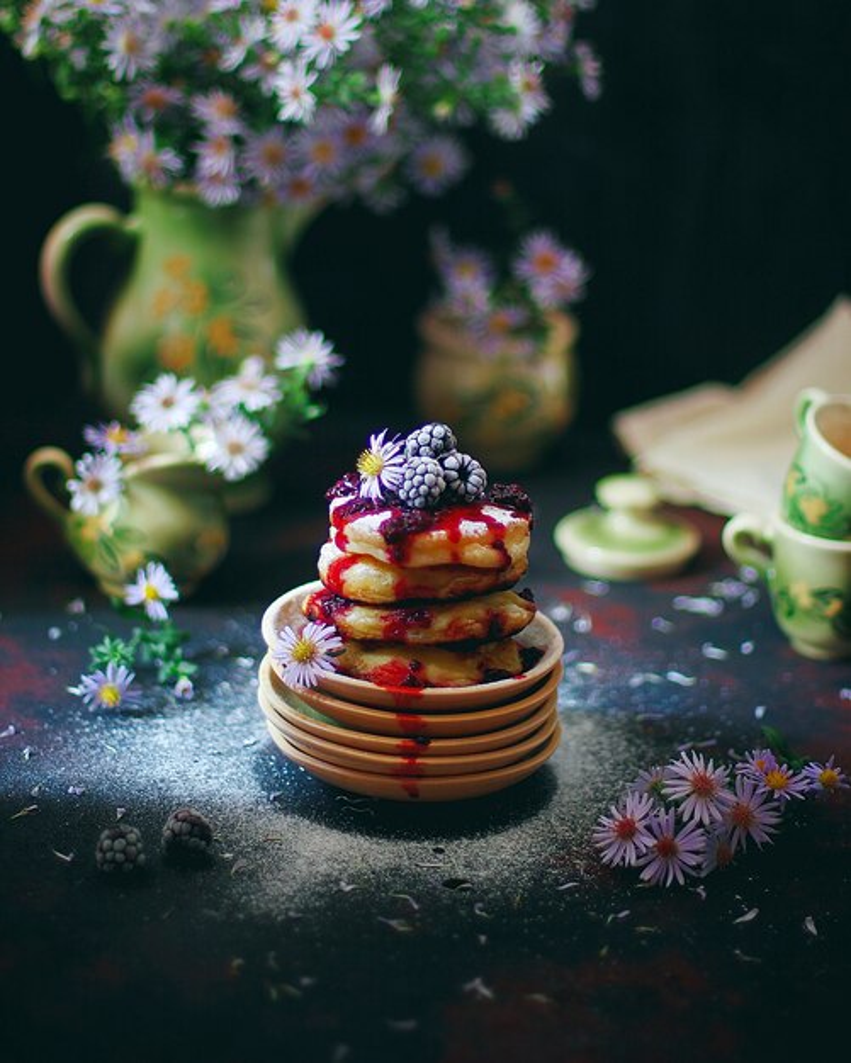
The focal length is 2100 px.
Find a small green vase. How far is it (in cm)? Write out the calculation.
Location: (177, 291)
Opposite edges: (61, 325), (313, 213)
Size in the image = sqrt((313 - 61)**2 + (325 - 213)**2) = 276 px
Physical size ~ 15.3 cm
Distance = focal length * physical size / size in the image = 2100 * 15.3 / 276 = 116.4 cm
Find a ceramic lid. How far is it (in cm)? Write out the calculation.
Location: (625, 534)
Opposite edges: (556, 530), (698, 537)
Size in the image = sqrt((698 - 556)**2 + (537 - 530)**2) = 142 px
Physical size ~ 8.0 cm
Distance = focal length * physical size / size in the image = 2100 * 8.0 / 142 = 118.3 cm
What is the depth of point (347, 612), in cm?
90.7
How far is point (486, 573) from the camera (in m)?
0.90
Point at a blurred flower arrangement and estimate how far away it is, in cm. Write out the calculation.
Location: (209, 418)
Opposite edges: (67, 486), (342, 360)
Size in the image = sqrt((342 - 67)**2 + (486 - 360)**2) = 302 px
Physical size ~ 15.5 cm
Distance = focal length * physical size / size in the image = 2100 * 15.5 / 302 = 107.8 cm
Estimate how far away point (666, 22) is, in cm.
133.4
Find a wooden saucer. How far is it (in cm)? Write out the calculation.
Location: (432, 693)
Opposite edges: (269, 646), (541, 680)
Size in the image = sqrt((541 - 269)**2 + (680 - 646)**2) = 274 px
Physical size ~ 11.7 cm
Distance = focal length * physical size / size in the image = 2100 * 11.7 / 274 = 89.7 cm
